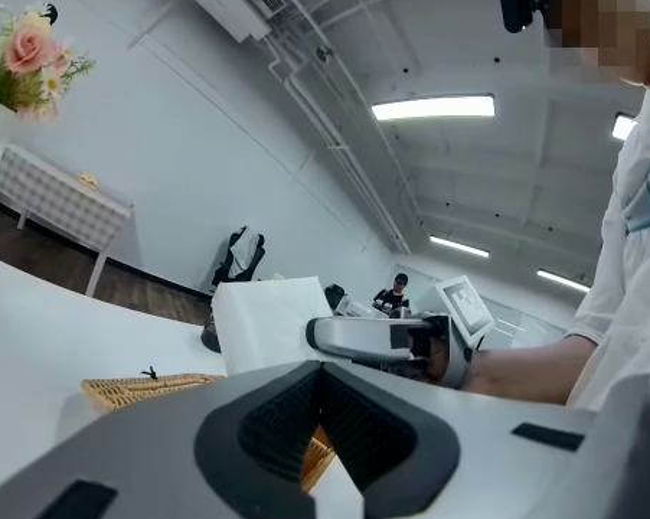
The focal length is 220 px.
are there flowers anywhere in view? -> Yes, there are pink and white flowers at the top left.
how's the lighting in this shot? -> It's brightly lit, with long white ceiling lights on overhead.
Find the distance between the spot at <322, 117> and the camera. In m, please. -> About 2.34 meters.
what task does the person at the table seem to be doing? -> They seem to be using a hand-held gripper to handle a white, boxy item at a white table.
